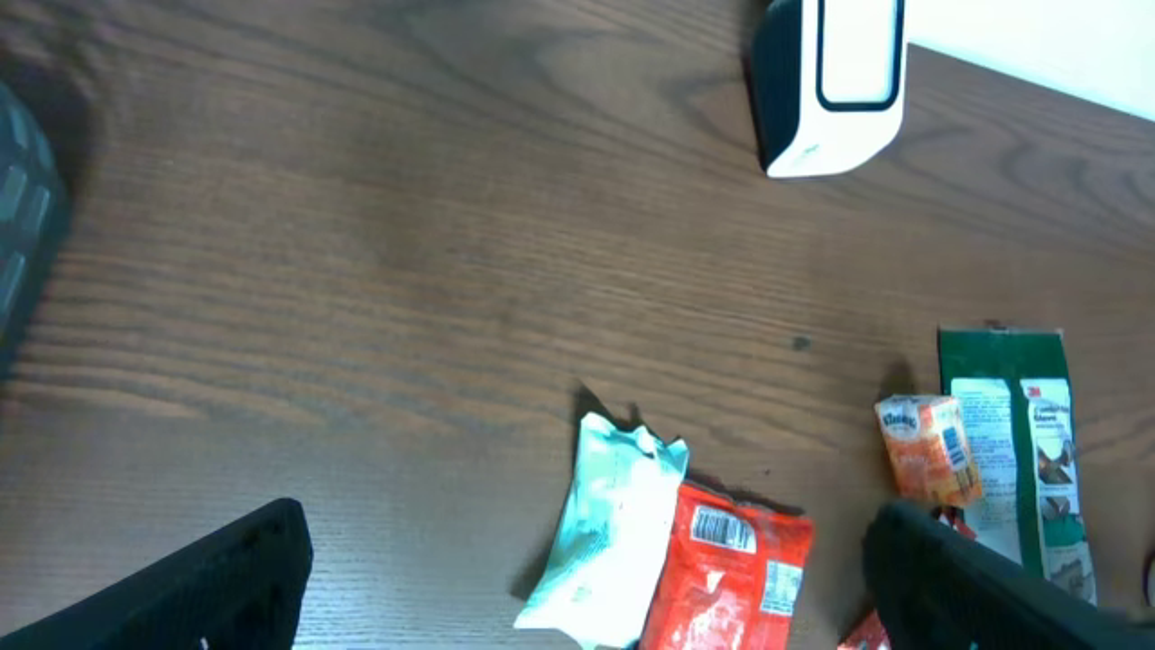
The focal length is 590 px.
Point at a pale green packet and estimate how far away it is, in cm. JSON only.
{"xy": [596, 587], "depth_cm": 33.6}
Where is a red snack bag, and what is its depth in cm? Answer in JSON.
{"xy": [740, 544], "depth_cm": 36.5}
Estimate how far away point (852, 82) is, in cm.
38.9
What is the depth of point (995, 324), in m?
0.498
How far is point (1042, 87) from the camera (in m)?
0.556
